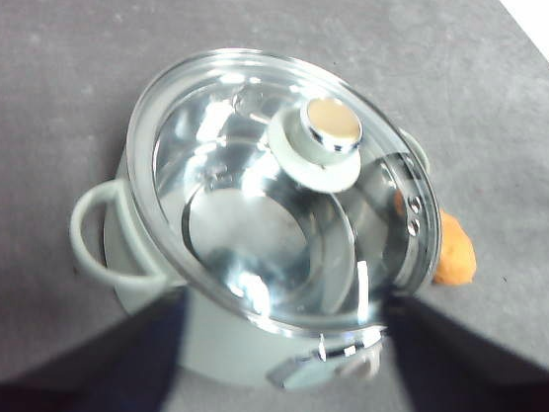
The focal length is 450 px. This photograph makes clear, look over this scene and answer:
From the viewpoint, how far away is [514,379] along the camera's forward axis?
2.99 inches

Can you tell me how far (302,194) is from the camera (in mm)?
455

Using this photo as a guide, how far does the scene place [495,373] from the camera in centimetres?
7.9

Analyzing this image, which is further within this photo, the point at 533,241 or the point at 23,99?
the point at 533,241

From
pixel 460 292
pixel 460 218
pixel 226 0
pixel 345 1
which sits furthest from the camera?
pixel 345 1

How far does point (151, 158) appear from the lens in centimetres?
29.7

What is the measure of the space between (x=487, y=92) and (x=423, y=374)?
2.617 ft

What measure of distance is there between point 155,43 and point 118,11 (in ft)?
0.205

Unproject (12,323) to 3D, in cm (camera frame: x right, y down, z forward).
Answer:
(-19.0, 8.5, 33.2)

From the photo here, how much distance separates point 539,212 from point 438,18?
439 mm

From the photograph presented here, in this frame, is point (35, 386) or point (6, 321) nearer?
point (35, 386)

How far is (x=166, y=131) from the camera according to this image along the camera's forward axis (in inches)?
12.96

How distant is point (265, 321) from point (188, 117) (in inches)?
6.96

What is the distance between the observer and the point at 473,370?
0.268 ft

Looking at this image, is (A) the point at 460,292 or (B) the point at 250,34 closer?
(A) the point at 460,292

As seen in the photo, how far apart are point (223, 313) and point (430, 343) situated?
0.565ft

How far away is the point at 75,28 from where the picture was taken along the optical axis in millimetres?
504

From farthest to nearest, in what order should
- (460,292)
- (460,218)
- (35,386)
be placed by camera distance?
1. (460,218)
2. (460,292)
3. (35,386)

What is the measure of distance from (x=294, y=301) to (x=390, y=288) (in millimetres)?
103

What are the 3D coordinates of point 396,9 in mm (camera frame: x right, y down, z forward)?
(223, -359, 817)

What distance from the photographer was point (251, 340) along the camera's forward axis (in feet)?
0.881

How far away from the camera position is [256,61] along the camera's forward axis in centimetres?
37.4

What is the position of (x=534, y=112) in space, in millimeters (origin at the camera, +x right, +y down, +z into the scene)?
(477, -172, 814)
